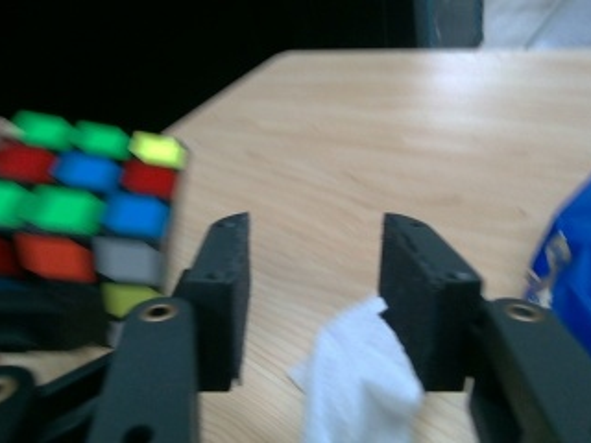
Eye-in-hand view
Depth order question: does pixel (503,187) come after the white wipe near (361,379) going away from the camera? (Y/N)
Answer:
Y.
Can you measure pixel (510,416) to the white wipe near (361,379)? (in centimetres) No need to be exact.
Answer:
Measured in 3D, the distance from pixel (510,416) to the white wipe near (361,379) is 13 cm.
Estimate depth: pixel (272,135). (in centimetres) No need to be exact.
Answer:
From where the picture was taken, pixel (272,135) is about 43 cm away.
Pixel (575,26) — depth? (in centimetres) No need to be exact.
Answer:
In camera coordinates, pixel (575,26) has a depth of 182 cm.
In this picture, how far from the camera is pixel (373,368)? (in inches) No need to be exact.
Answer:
Relative to the camera, pixel (373,368) sits at a depth of 7 in.
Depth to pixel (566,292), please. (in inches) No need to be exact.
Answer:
The estimated depth of pixel (566,292) from the camera is 7 in.
